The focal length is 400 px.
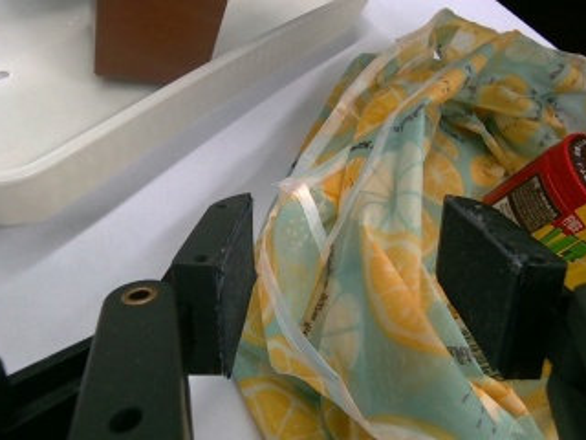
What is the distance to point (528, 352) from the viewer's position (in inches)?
3.00

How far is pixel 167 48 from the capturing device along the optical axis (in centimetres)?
19.2

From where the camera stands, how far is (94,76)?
20.3 centimetres

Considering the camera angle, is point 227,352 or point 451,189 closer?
point 227,352

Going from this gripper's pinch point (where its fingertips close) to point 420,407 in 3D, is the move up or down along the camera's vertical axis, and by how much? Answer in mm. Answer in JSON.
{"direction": "down", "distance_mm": 48}

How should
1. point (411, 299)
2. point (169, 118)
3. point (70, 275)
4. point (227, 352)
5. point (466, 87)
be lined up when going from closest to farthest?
point (227, 352) → point (411, 299) → point (70, 275) → point (169, 118) → point (466, 87)

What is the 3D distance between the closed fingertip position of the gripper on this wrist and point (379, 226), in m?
0.029

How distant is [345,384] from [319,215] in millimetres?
65

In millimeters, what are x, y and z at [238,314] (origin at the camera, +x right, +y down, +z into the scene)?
(-12, 21, 87)

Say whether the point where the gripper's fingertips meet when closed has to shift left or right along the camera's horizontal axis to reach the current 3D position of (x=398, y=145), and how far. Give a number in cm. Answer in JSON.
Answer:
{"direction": "right", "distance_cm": 2.6}

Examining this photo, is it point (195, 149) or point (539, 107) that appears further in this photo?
point (539, 107)

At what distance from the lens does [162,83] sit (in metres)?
0.208

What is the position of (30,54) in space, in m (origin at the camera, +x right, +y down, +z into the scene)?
(-0.127, -0.080, 0.196)

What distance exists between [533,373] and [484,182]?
0.228 metres

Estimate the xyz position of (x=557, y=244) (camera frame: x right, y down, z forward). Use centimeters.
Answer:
(11.8, 1.1, 17.1)

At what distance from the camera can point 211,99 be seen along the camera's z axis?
0.207 meters

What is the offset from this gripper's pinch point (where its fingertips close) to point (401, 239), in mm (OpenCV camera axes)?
(22, 4, 19)

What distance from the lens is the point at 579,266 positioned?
0.452ft

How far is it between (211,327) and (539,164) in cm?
20.6

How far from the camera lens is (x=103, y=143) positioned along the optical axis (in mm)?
152

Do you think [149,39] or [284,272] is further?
[149,39]

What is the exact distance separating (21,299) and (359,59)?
0.731ft

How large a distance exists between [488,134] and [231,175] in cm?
19.7

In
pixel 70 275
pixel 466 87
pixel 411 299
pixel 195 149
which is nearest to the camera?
pixel 411 299

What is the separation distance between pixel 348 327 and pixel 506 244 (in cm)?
6.1

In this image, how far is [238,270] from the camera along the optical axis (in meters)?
0.086

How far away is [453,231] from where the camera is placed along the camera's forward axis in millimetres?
96
